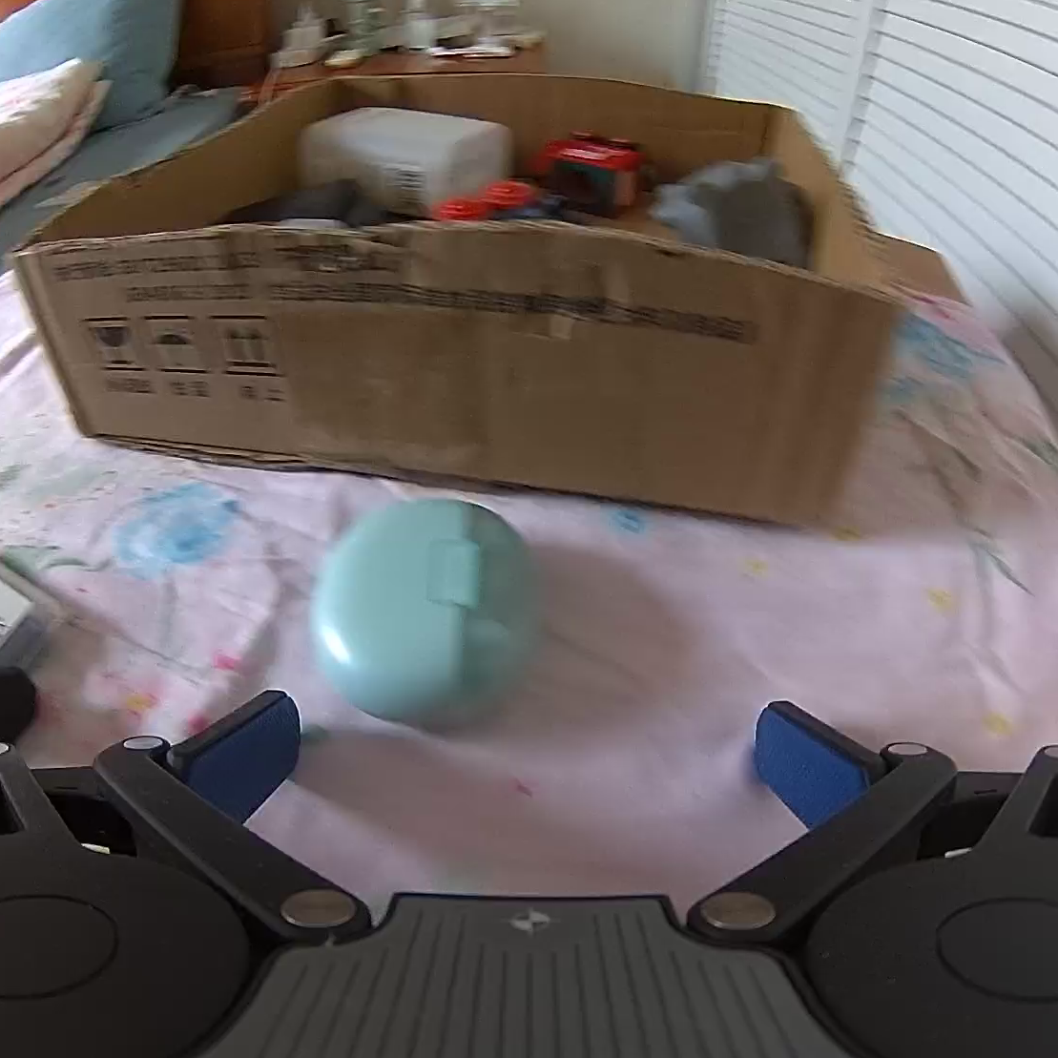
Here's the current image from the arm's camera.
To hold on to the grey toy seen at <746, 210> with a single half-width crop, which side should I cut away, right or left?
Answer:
left
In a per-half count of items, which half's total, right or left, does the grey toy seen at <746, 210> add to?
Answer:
right
